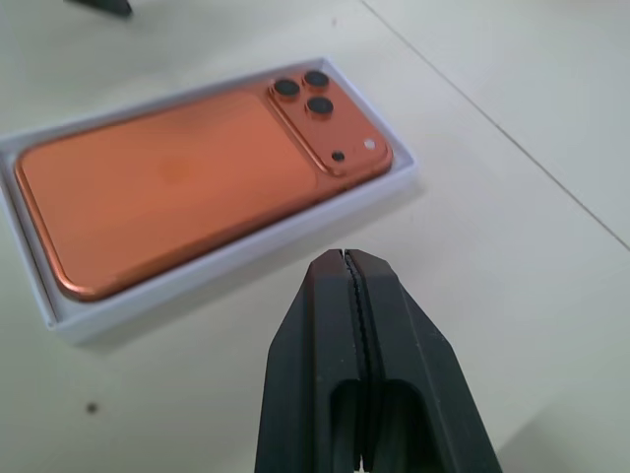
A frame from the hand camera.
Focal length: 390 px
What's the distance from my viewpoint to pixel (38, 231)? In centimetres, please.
15.7cm.
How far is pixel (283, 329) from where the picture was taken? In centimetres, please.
7.2cm.
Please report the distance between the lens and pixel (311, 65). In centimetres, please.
25.2cm.
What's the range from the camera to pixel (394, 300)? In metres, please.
0.071m.
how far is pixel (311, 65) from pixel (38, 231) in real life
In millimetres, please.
183mm.
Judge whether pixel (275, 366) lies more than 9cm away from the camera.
No.
